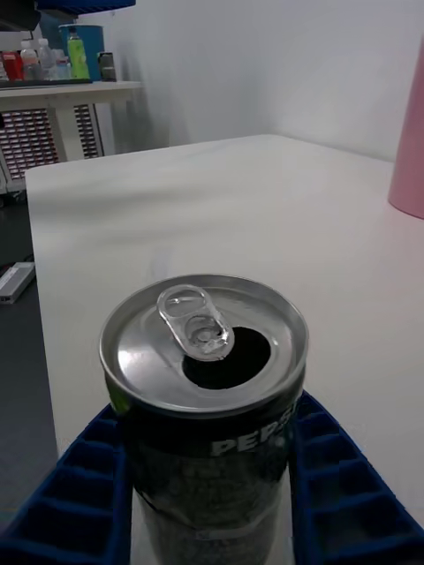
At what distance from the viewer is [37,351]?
4.745ft

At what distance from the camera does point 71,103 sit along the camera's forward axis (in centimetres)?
133.2

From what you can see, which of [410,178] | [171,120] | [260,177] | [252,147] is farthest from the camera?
[171,120]

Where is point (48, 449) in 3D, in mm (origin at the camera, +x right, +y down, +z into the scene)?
(-499, 513, 1068)

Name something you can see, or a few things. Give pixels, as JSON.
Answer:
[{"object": "dark can", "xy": [208, 371]}]

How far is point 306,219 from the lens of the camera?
1.349 ft

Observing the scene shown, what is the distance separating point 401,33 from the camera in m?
0.552

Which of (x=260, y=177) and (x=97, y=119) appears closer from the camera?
(x=260, y=177)

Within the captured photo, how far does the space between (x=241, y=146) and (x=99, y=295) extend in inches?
24.28

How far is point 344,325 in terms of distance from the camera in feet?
0.806

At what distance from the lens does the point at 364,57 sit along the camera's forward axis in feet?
2.032

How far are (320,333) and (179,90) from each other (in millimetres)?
1392

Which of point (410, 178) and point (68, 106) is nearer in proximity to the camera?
point (410, 178)

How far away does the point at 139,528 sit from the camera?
0.141 m

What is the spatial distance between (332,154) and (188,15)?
2.743 feet

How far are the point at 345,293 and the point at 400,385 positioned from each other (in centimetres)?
9.5

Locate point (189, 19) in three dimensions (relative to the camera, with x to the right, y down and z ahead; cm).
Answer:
(-6.3, -88.0, 113.6)

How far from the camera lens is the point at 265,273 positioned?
1.020 feet
